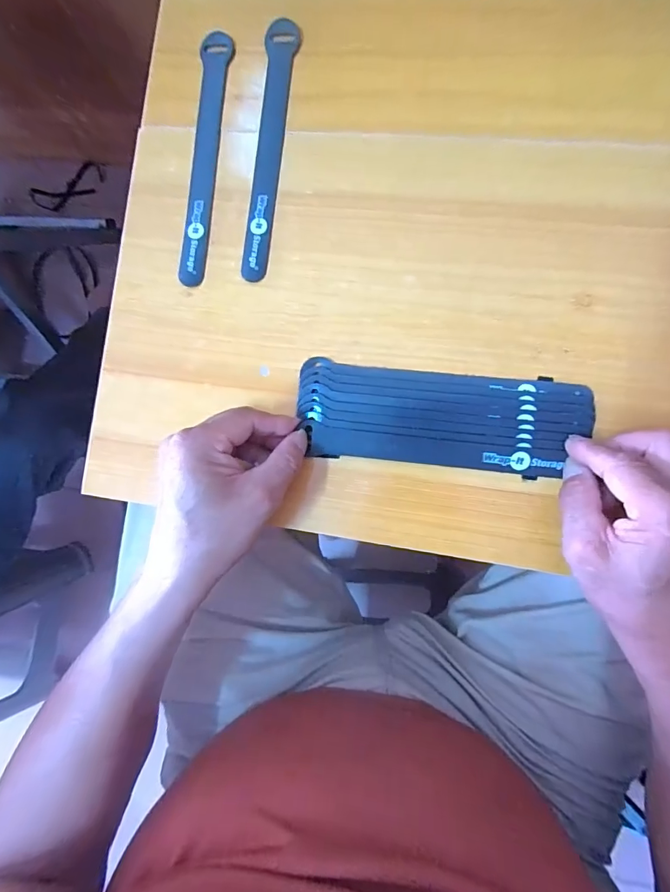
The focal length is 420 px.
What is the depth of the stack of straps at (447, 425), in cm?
29.7
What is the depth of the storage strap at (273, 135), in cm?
32.5
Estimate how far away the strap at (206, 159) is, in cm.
33.0
